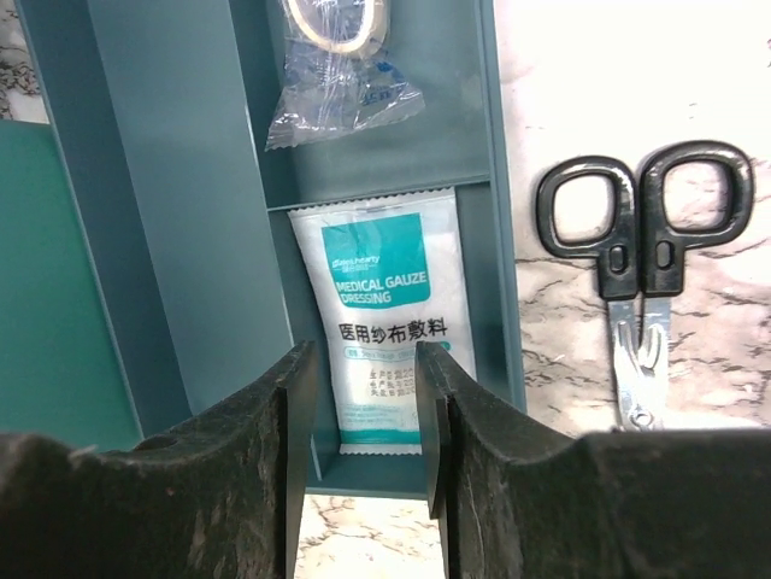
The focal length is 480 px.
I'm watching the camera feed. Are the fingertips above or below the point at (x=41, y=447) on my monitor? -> above
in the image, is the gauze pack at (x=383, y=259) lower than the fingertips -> no
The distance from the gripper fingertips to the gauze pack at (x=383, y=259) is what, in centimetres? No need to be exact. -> 4cm
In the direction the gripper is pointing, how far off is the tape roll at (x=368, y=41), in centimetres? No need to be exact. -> 7cm
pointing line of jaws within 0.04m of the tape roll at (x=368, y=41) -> no
